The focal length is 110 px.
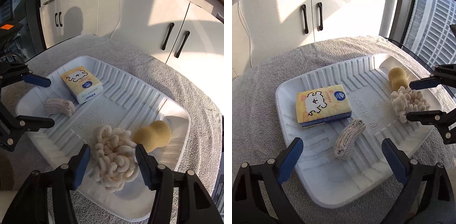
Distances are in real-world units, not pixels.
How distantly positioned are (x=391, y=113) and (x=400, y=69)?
0.09 m

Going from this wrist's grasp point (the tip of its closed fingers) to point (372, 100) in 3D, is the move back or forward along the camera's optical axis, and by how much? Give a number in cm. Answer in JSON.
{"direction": "forward", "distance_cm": 5.3}

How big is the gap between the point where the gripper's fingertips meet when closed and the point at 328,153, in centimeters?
3.0

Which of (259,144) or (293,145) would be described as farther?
(259,144)

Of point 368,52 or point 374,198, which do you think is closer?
point 374,198

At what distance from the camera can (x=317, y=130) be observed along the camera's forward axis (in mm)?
151

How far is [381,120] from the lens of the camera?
166mm

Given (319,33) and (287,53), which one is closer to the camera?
(287,53)

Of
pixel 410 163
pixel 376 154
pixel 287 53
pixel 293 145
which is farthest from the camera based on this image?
pixel 287 53

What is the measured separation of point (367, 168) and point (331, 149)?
56mm

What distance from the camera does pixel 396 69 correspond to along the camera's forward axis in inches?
7.16

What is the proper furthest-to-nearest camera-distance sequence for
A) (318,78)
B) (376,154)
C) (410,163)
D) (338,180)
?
(318,78)
(376,154)
(338,180)
(410,163)

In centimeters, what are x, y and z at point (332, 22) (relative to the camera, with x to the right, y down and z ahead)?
(-4.5, -37.6, 32.5)

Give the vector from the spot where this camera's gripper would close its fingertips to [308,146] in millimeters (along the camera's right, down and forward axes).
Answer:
(-47, 15, 6)

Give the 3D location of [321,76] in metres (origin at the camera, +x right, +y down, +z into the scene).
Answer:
(-0.041, -0.064, 0.183)

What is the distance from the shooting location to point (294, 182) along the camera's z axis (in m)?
0.11

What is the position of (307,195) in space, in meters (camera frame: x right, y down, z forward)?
(-0.048, 0.112, 0.102)

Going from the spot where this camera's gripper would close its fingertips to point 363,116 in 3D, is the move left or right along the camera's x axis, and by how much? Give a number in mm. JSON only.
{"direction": "right", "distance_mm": 35}

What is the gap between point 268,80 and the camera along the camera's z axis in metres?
0.20

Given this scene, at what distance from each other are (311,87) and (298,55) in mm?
159

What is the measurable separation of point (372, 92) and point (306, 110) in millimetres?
126

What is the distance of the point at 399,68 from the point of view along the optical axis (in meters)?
0.18

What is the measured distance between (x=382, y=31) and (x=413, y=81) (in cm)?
54.4

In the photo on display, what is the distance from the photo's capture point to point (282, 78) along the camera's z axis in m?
0.21

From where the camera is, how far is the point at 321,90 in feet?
0.51

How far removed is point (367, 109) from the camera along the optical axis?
0.17 metres

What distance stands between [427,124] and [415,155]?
0.188 ft
